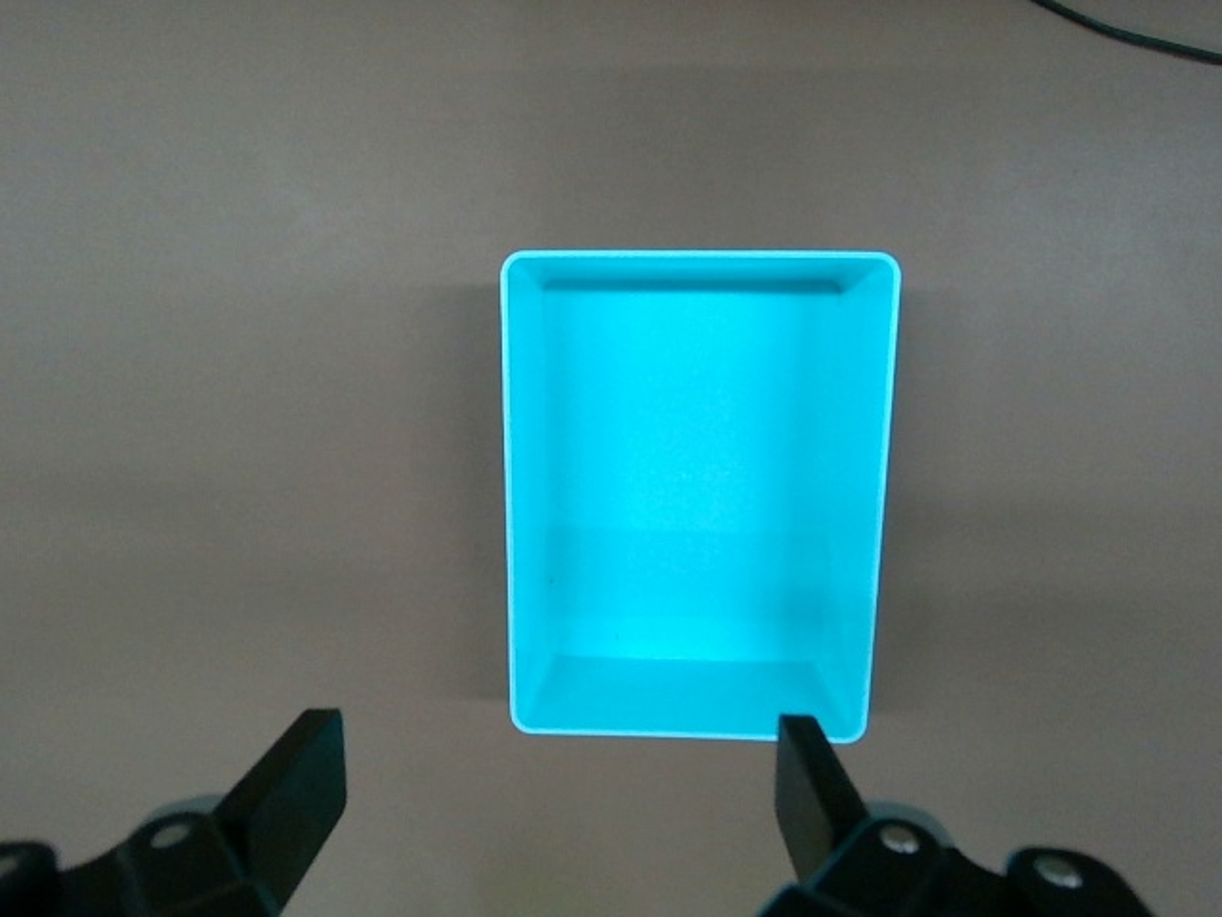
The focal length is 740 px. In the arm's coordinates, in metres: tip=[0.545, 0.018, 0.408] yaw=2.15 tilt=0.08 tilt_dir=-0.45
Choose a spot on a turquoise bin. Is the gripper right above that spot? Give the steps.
Turquoise bin: at (697, 396)
Going straight down, the gripper lands at: (631, 456)
Error right in the picture ≈ 0.050 m
Error up in the picture ≈ 0.046 m
Picture right, in the arm's axes = (cos(yaw), sin(yaw)) = (cos(2.15), sin(2.15)) = (-0.547, 0.837)
Picture up, in the arm's axes = (-sin(yaw), cos(yaw)) = (-0.837, -0.547)
Move = error right * picture right + error up * picture up = 0.050 * (-0.547, 0.837) + 0.046 * (-0.837, -0.547) = (-0.066, 0.017) m
Goal = tip + move = (0.545, 0.018) + (-0.066, 0.017) = (0.479, 0.035) m
Distance to move = sqrt((-0.066)^2 + 0.017^2) = 0.068 m
Lined up (within 0.02 m)? 0.068 >= 0.02, so no
